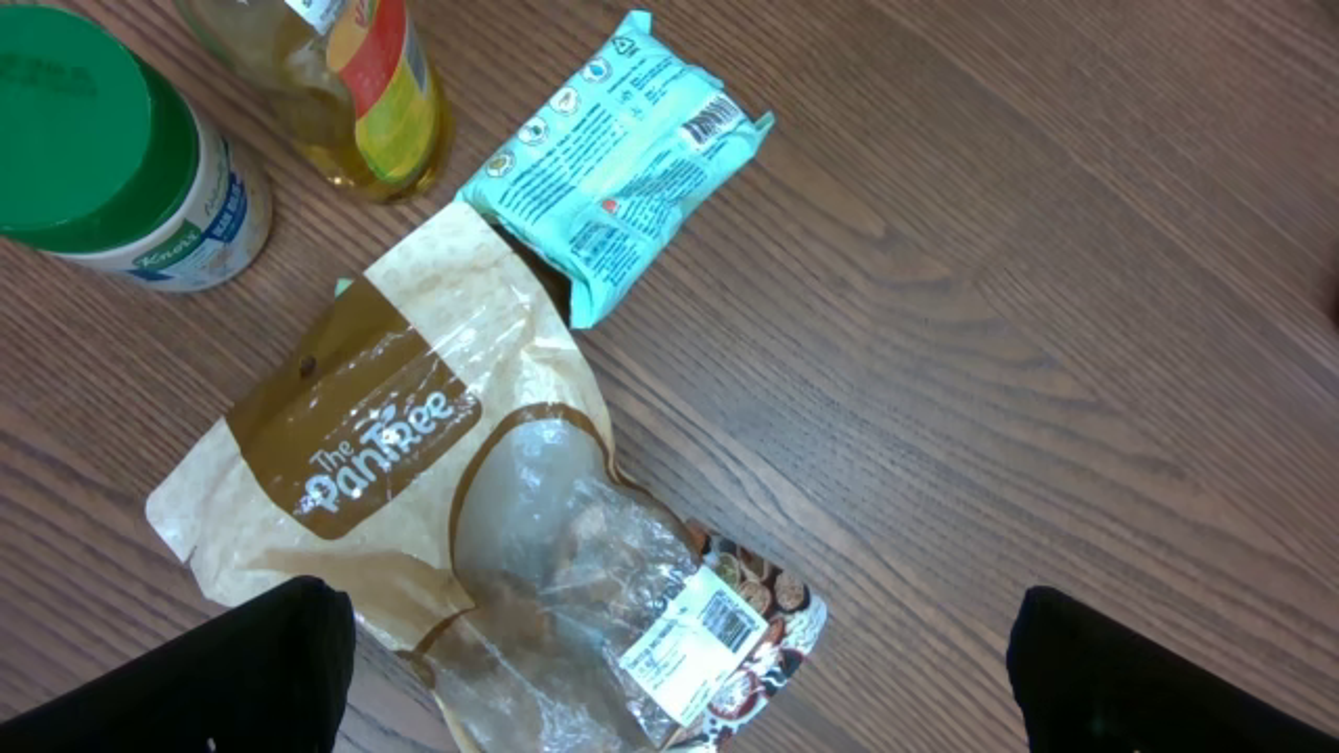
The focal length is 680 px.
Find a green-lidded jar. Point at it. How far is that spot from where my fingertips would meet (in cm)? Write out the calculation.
Where the fingertips would meet: pixel (664, 618), depth ~ 9.5 cm
Green-lidded jar: pixel (105, 147), depth ~ 19.0 cm
Ahead = object depth - fingertip depth = 19.0 - 9.5 = 9.5 cm
Right of the fingertips ~ -15.9 cm
Down from the fingertips ~ -9.9 cm
Distance = sqrt(ahead**2 + right**2 + down**2) = sqrt(9.5**2 + (-15.9)**2 + (-9.9)**2) = 21.0 cm
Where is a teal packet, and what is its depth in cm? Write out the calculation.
Position in the image: (618, 157)
Edges: (546, 105), (678, 227)
Apparent span = sqrt((678 - 546)**2 + (227 - 105)**2) = 180 px
Real span ~ 7.1 cm
Depth = focal length * real span / apparent span = 680 * 7.1 / 180 = 26.8 cm
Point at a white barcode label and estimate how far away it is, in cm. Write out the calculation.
Position in the image: (701, 628)
Edges: (650, 697), (737, 594)
Apparent span = sqrt((737 - 650)**2 + (697 - 594)**2) = 135 px
Real span ~ 4.9 cm
Depth = focal length * real span / apparent span = 680 * 4.9 / 135 = 24.7 cm
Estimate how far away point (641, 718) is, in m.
0.245
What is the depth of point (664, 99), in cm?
28.0
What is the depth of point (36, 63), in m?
0.188
